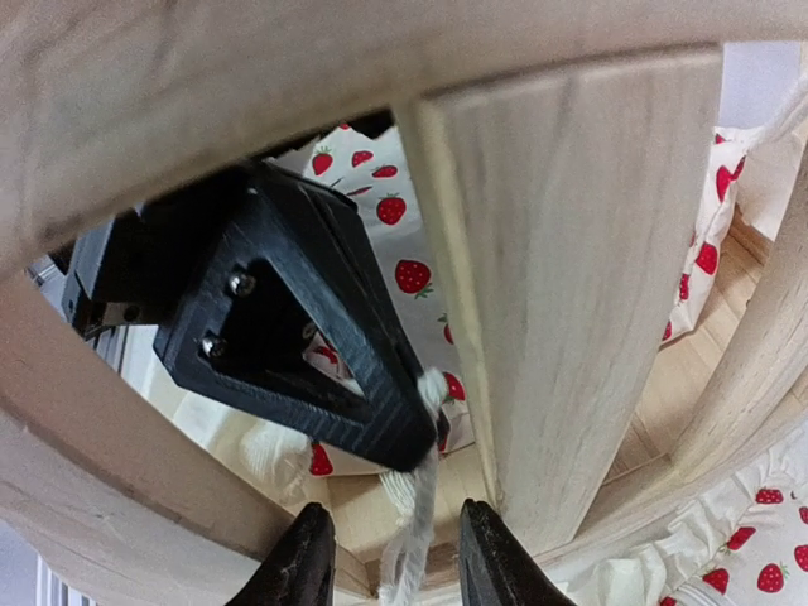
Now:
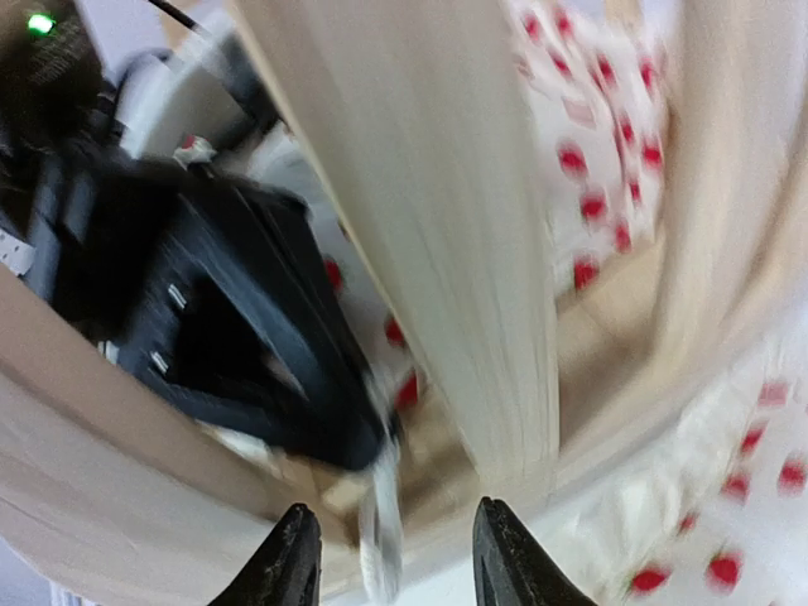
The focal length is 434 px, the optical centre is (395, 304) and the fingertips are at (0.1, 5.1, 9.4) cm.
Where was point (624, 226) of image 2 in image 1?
[667, 320]
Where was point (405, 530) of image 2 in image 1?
[427, 579]
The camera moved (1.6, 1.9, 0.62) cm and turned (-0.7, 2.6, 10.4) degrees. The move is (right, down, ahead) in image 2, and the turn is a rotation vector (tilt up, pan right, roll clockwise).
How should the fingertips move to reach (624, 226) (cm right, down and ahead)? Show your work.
Same point in image 1: (667, 320)
Lens distortion: too large to triangulate
Estimated depth ≈ 18.5 cm
Right of the camera ≈ 10.9 cm
Down from the camera ≈ -3.7 cm
Offset = (right, down, depth) − fingertips = (10.9, -3.7, 18.5) − (0.1, 5.1, 9.4) = (10.8, -8.8, 9.1) cm
Would closing now pinch that exact spot? no
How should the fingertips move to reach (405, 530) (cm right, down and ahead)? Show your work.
Same point in image 1: (427, 579)
Lens distortion: too large to triangulate
Estimated depth ≈ 12.8 cm
Right of the camera ≈ 0.3 cm
Down from the camera ≈ 7.3 cm
Offset = (right, down, depth) − fingertips = (0.3, 7.3, 12.8) − (0.1, 5.1, 9.4) = (0.2, 2.2, 3.4) cm
Would closing now pinch that exact spot? no
